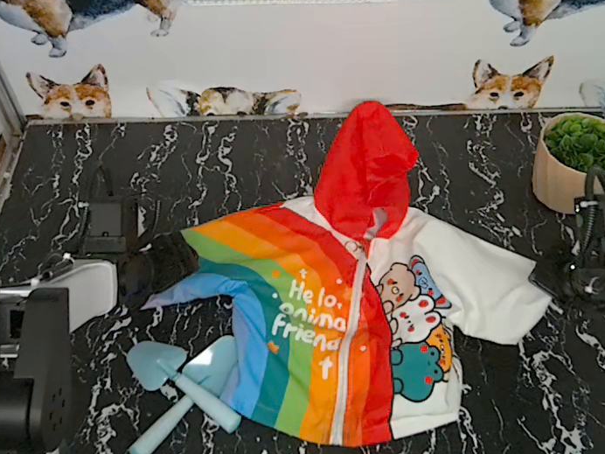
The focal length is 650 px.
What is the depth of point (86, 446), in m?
0.860
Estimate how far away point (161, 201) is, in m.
1.121
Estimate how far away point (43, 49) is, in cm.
116.0
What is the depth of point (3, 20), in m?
1.105
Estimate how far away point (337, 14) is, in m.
1.121
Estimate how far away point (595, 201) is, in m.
0.741
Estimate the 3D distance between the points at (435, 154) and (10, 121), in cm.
80.0
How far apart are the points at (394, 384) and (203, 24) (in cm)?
67.2
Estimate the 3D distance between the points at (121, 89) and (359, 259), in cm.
56.8
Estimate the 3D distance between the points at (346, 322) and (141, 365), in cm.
30.0
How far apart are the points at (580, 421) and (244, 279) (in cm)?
50.2
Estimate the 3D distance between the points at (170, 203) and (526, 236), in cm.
59.7
